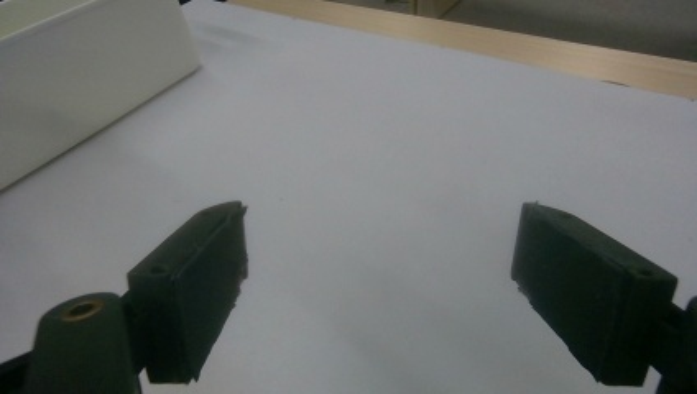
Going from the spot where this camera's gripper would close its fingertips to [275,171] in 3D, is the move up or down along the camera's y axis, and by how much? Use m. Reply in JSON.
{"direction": "up", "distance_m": 0.026}

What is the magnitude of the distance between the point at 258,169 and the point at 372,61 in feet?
0.551

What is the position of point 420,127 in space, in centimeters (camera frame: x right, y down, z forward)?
(5.7, -5.5, 28.3)

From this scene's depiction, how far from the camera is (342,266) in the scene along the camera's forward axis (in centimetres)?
21.2

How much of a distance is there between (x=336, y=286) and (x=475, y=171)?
125 millimetres

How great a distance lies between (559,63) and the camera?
0.339m

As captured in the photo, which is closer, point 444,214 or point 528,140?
point 444,214

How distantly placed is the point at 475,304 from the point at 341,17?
43.4 centimetres

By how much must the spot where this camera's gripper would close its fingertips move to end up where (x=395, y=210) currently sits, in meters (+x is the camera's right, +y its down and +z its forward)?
(0.022, 0.003, 0.121)

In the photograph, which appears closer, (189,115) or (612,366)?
(612,366)

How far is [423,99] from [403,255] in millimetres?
153

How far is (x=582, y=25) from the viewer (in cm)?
169.6

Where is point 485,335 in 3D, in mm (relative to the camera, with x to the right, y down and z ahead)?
(69, 70, 178)

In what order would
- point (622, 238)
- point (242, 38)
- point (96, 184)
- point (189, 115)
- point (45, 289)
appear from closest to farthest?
point (622, 238), point (45, 289), point (96, 184), point (189, 115), point (242, 38)

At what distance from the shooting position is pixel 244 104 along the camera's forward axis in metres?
0.334

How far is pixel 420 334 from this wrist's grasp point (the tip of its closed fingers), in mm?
98

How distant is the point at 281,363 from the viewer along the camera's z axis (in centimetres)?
18.1

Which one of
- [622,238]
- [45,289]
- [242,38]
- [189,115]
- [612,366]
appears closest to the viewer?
[612,366]

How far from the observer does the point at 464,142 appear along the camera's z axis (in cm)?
26.6

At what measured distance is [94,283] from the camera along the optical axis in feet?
0.739

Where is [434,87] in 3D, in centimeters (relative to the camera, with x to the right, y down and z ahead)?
(7.7, -9.6, 31.5)

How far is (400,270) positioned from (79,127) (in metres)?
0.305

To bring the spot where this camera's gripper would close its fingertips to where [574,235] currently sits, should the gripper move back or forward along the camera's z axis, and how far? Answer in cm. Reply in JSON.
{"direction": "back", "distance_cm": 3.5}

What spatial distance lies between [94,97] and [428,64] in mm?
303

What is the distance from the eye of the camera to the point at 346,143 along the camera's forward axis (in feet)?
0.922

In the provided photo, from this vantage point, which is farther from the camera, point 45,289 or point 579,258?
point 45,289

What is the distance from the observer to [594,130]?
10.19 inches
